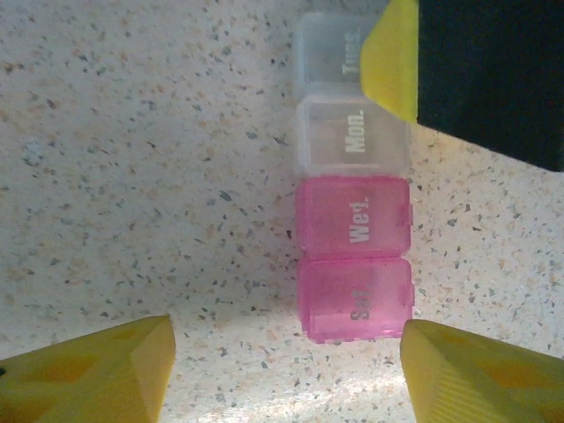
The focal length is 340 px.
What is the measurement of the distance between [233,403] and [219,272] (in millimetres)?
51

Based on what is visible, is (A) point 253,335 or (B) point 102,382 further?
(A) point 253,335

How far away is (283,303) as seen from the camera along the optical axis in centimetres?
13.7

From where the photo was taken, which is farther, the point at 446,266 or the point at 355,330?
the point at 446,266

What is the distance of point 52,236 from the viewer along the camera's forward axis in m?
0.126

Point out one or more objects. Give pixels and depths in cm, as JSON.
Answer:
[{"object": "organiser", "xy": [352, 221], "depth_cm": 12.0}]

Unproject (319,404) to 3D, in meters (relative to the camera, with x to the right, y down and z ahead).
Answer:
(0.015, 0.079, 0.138)

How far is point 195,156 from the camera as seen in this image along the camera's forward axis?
0.440ft

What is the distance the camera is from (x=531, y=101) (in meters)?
0.071

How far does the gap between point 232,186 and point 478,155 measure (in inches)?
4.28

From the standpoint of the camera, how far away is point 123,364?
70 mm

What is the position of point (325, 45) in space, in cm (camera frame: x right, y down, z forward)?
(1.6, -6.1, 12.7)

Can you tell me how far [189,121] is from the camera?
0.134 meters

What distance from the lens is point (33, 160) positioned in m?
0.126

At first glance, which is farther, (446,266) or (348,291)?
(446,266)

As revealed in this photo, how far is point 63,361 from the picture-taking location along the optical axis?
0.069m

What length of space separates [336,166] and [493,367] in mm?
79

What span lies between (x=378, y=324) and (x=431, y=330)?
40 mm
